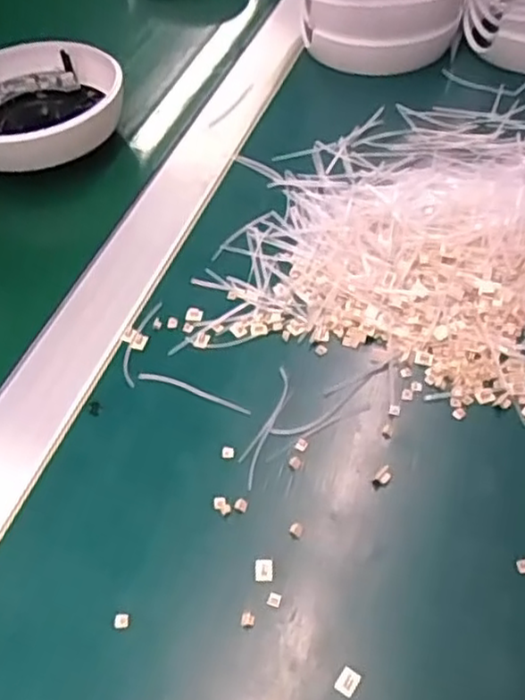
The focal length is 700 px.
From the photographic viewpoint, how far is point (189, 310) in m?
0.348

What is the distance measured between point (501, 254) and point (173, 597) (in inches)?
9.05

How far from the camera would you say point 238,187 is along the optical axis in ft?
1.366

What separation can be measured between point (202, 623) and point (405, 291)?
0.180m

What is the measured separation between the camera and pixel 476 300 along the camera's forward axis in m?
0.338

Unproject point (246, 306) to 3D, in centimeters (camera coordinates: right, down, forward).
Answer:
(-0.8, -2.2, 35.0)

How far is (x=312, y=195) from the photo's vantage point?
402mm

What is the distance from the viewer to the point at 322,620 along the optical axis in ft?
0.825

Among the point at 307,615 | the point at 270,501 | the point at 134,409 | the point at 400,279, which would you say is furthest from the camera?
the point at 400,279

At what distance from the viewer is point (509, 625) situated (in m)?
0.248

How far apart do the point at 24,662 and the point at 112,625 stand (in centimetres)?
3.2

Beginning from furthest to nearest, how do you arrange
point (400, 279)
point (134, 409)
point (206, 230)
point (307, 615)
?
point (206, 230) > point (400, 279) > point (134, 409) > point (307, 615)

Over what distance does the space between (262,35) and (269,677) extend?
1.590ft

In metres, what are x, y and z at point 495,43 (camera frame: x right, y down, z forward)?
(0.164, -0.216, 0.487)

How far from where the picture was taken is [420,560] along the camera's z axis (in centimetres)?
26.4

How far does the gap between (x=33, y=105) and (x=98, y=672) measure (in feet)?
1.218

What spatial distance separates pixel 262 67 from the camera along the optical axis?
576mm

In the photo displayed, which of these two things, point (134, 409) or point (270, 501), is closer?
point (270, 501)

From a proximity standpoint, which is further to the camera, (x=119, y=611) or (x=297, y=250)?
(x=297, y=250)

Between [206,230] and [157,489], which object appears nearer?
[157,489]

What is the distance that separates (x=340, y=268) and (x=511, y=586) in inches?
6.75

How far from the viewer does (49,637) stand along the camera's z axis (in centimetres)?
25.2

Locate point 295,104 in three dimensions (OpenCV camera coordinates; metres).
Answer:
(0.026, -0.187, 0.527)
